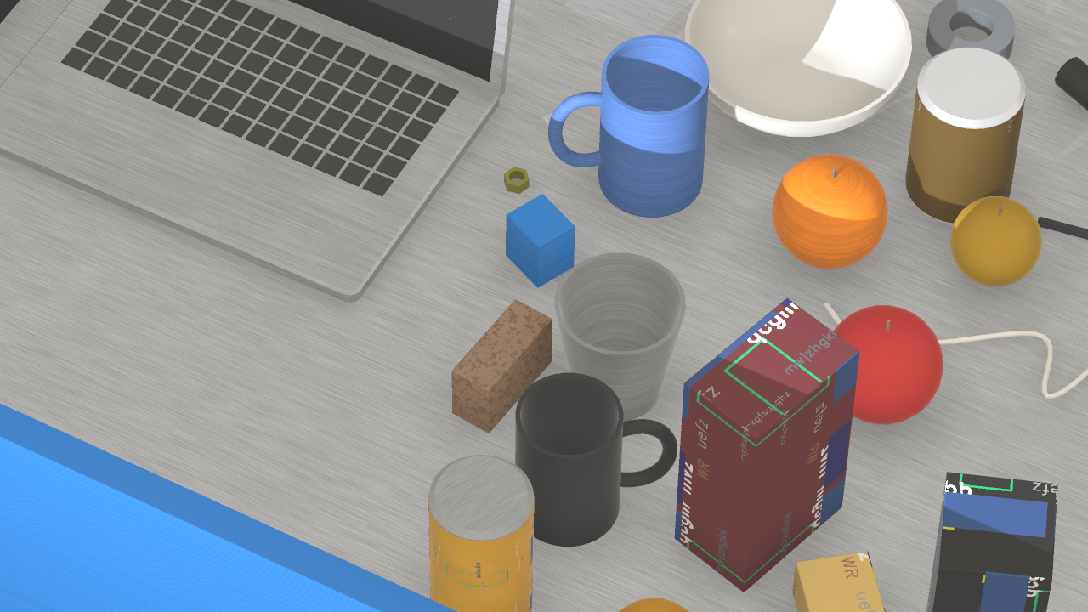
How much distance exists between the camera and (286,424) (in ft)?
9.057

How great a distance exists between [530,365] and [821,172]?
0.791 feet

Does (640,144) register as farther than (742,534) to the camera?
Yes

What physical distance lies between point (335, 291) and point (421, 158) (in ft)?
0.430

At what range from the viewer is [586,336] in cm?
277.8

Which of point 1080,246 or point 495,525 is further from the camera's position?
point 1080,246

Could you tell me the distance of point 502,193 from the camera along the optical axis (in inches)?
113.75

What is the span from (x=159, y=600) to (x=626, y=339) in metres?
0.515

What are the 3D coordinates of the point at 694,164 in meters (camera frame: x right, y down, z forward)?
(0.104, -0.098, 2.854)

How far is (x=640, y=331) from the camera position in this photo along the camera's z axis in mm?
2780

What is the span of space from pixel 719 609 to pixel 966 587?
0.248 meters

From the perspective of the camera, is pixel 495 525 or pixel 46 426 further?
pixel 495 525

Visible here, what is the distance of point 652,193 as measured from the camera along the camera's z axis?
2856 mm

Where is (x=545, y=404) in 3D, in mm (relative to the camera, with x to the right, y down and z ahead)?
(1, 64, 2683)

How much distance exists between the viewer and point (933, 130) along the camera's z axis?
2.809 m

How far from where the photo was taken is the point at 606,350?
2.690 m

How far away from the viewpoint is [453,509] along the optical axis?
2568 mm

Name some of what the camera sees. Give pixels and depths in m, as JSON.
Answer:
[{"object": "block", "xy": [540, 240], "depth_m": 2.803}]
